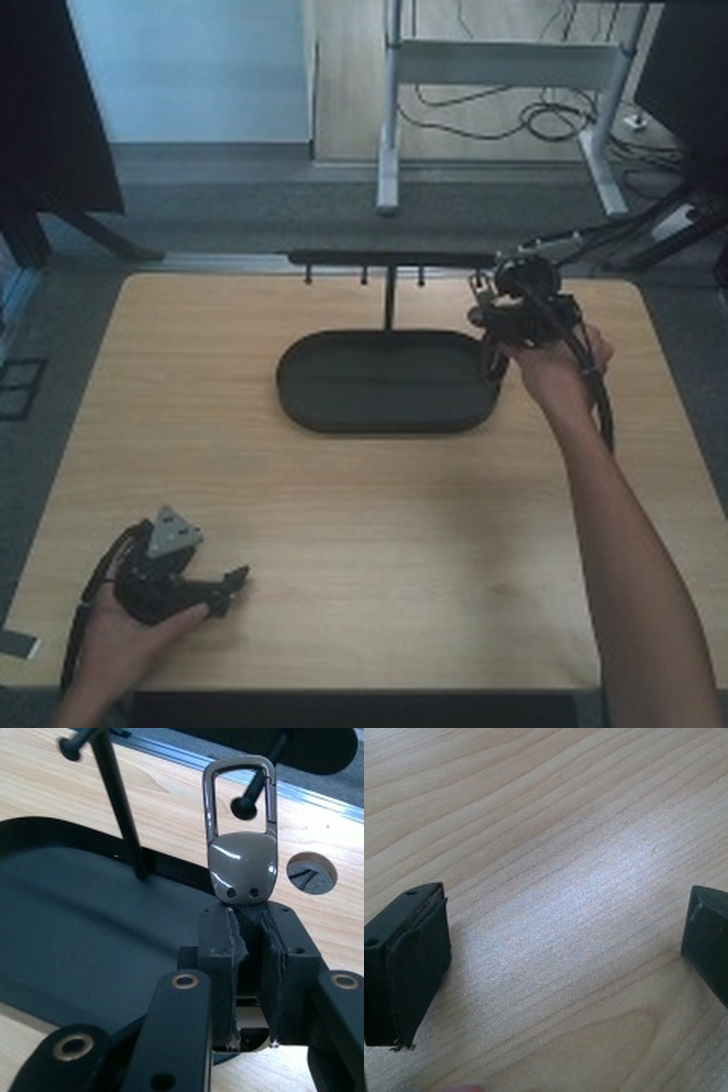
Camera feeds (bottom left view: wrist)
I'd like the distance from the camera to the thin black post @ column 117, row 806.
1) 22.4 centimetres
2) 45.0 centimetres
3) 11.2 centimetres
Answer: 1)
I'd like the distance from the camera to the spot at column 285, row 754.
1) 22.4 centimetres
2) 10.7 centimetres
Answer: 2)
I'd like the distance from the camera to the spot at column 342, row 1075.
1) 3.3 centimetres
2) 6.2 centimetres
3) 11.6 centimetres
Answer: 2)
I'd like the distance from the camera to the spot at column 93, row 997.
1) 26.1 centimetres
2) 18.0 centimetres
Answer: 1)
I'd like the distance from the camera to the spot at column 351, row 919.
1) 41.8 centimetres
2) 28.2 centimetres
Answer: 2)
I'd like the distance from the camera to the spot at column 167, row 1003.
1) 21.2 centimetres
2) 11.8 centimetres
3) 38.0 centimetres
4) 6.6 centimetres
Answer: 4)
